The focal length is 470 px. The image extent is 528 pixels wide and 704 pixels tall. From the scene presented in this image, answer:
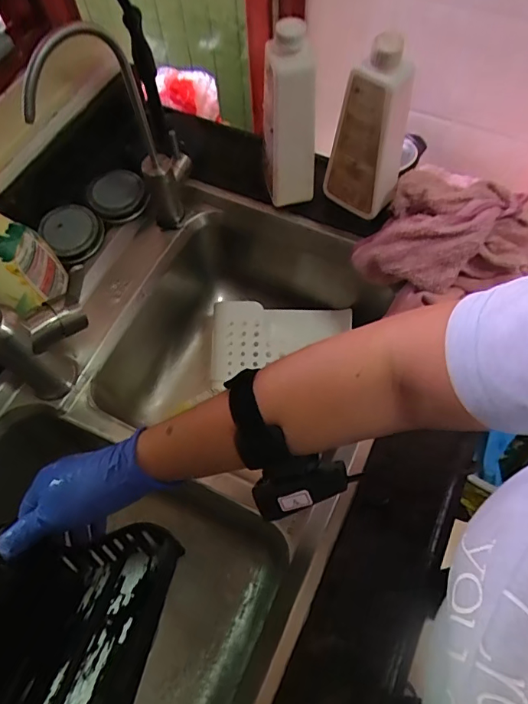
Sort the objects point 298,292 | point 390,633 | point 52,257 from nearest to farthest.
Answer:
point 390,633
point 52,257
point 298,292

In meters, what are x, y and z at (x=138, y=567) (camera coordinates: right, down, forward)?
(-0.101, 0.174, 0.380)

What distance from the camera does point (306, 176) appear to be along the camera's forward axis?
60.7 cm

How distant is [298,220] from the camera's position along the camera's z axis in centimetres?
63.5

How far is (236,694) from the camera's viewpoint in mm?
426

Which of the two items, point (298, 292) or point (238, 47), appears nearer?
point (298, 292)

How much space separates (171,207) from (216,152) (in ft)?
0.458

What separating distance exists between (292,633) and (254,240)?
487 millimetres

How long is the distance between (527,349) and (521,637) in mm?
117

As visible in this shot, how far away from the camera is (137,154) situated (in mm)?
681

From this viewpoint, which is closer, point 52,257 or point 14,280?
point 14,280

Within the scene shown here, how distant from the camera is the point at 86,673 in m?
0.313

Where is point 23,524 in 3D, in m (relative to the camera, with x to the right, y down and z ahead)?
(-0.188, 0.135, 0.369)

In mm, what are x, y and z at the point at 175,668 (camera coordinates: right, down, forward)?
(-108, 388, 576)

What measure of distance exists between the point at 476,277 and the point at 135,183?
0.460 metres

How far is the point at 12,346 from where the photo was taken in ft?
1.457

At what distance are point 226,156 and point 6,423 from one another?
1.569ft

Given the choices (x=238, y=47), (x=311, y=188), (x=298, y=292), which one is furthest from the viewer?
(x=238, y=47)

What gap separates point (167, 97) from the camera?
2.504 ft

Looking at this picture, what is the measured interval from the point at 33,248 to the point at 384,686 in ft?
1.753

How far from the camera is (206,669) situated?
57.3cm

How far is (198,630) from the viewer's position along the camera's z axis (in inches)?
23.47

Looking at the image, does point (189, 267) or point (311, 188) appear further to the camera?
point (189, 267)
